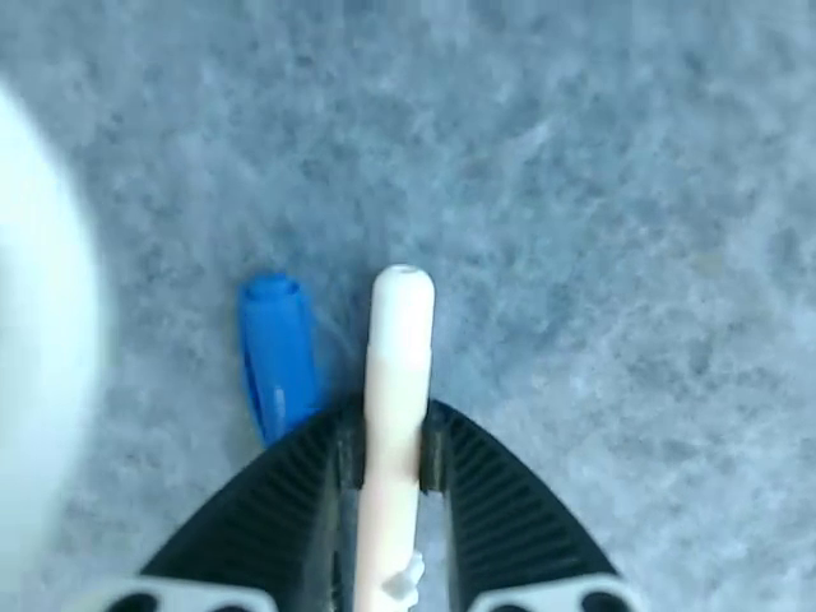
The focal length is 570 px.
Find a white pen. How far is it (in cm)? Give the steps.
Location: (394, 383)
Endpoints: (366, 437), (419, 440)
Apparent size = √((419 − 366)² + (440 − 437)²) = 53 px
True size ≈ 1.1 cm
Distance = focal length × true size ÷ apparent size = 570 × 1.1 ÷ 53 = 11.8 cm
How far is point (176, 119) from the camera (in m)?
0.098
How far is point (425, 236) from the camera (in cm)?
10.6
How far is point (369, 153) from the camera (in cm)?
10.0
